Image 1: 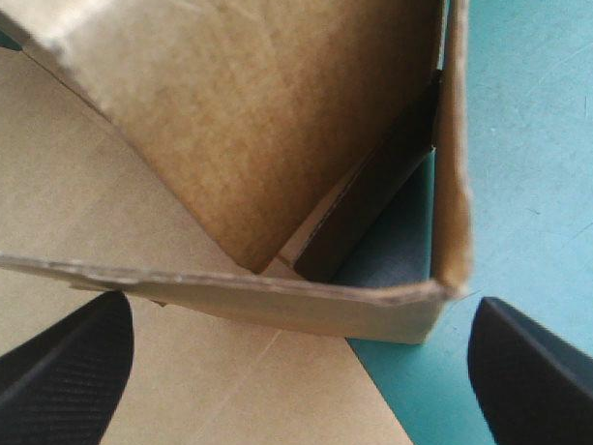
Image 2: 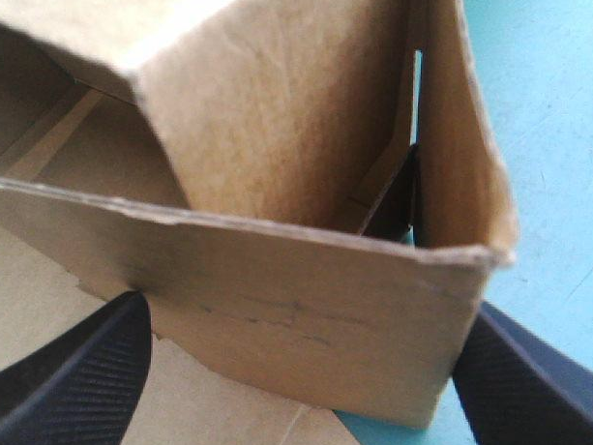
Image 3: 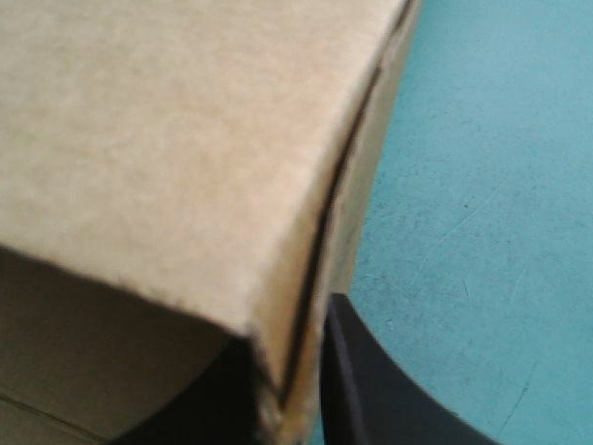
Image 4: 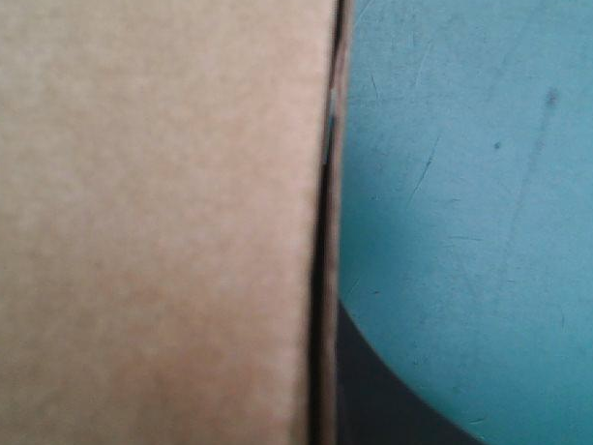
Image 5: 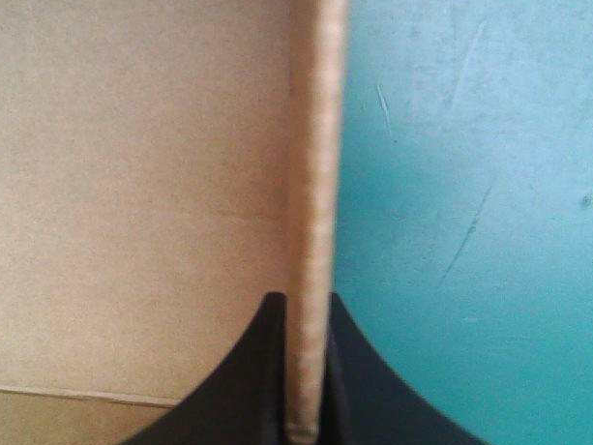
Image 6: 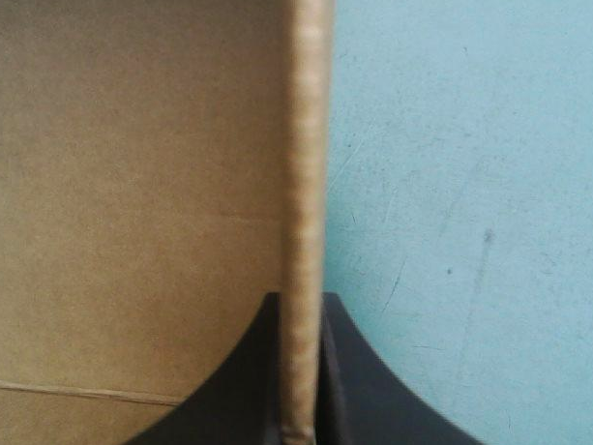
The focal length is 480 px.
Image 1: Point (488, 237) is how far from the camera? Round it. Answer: About 0.24 m
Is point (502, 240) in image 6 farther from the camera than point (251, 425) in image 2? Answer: Yes
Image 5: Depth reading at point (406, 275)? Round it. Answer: About 0.17 m
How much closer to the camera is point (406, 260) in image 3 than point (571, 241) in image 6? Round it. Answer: 0.07 m
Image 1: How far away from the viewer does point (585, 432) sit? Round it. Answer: About 0.08 m
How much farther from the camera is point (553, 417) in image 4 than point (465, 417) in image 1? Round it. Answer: 0.06 m
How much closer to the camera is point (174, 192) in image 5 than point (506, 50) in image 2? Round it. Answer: 0.15 m
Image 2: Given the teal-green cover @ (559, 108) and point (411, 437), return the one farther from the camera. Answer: The teal-green cover @ (559, 108)
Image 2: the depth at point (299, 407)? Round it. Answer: About 0.22 m
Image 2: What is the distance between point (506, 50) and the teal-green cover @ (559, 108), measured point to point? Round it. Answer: About 0.06 m
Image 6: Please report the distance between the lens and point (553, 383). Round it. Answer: About 0.33 m
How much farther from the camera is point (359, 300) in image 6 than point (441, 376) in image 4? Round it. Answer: 0.06 m
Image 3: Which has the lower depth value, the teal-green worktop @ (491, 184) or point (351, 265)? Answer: Point (351, 265)
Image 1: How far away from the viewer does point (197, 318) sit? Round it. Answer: About 0.25 m
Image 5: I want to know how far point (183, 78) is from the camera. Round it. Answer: About 0.15 m
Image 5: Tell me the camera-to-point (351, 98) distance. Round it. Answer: About 0.15 m
